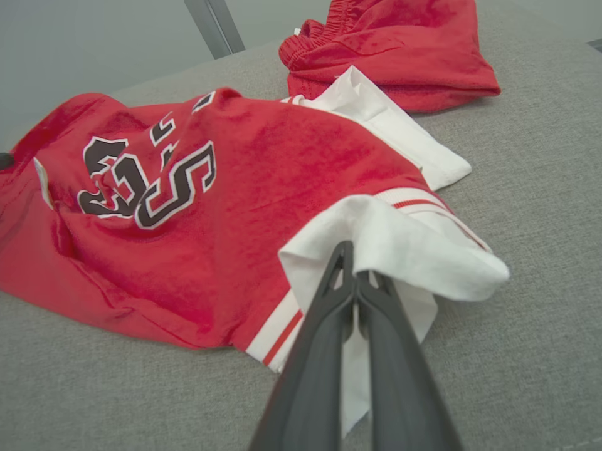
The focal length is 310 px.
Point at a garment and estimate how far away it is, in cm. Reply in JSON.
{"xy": [407, 39], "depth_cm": 21.9}
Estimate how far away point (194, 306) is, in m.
0.157
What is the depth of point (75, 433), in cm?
14.2
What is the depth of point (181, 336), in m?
0.152
